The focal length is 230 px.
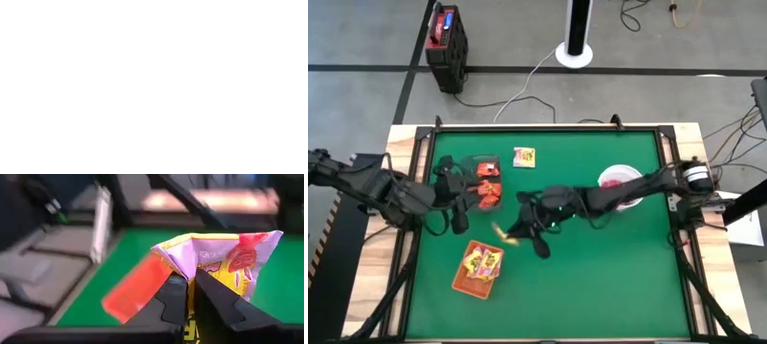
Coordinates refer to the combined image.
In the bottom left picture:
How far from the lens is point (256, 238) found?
99mm

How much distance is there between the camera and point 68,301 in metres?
0.398

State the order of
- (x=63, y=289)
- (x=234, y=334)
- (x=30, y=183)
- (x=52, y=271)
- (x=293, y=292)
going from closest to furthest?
(x=234, y=334), (x=293, y=292), (x=63, y=289), (x=52, y=271), (x=30, y=183)

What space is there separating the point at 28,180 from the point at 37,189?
27 mm

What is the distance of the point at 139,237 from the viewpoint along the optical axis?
19.63 inches

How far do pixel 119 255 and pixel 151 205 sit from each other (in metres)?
0.170

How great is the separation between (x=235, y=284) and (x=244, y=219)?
396mm

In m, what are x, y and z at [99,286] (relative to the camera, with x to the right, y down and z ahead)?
(-0.091, 0.047, 0.410)

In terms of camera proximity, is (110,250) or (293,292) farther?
(110,250)

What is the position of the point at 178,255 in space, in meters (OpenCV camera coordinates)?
(0.011, -0.002, 0.092)

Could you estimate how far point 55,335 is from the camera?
35mm

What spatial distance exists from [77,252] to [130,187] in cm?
19.0

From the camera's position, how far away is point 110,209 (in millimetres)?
494

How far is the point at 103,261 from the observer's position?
46.1cm

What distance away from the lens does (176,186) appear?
18.18 inches

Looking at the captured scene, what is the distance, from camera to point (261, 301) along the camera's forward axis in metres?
0.314

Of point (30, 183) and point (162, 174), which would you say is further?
point (30, 183)
